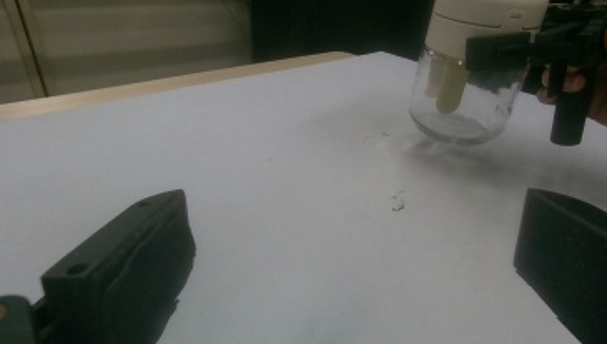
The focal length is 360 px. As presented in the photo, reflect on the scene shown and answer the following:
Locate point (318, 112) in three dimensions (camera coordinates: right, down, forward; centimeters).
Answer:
(1.7, -6.8, 41.3)

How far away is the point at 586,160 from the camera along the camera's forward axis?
0.37 meters

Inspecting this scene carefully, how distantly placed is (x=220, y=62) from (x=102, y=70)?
546 millimetres

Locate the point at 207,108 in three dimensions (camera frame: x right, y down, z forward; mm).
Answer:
(-103, -68, 394)

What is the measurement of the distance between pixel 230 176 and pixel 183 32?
1.52 meters

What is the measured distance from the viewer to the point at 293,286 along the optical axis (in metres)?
0.20

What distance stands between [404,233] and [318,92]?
0.27 metres

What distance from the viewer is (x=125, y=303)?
0.07m

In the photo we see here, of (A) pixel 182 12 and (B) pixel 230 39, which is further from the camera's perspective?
(B) pixel 230 39

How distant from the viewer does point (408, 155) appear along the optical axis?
1.130ft

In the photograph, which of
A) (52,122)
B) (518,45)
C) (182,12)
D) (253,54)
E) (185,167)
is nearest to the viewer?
(518,45)

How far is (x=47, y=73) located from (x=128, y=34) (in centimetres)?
32.4

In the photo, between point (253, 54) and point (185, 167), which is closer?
point (185, 167)

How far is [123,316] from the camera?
65 millimetres

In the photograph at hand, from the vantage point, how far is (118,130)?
0.33m

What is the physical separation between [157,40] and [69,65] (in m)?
0.35

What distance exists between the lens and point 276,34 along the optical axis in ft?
5.08

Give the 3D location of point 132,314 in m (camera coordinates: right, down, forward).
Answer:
(-0.032, 0.027, 0.067)

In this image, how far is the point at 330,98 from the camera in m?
0.45

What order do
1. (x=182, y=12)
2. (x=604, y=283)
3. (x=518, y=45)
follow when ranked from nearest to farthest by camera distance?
(x=604, y=283), (x=518, y=45), (x=182, y=12)

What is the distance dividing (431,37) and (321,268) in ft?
0.65

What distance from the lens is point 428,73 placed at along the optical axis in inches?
11.32
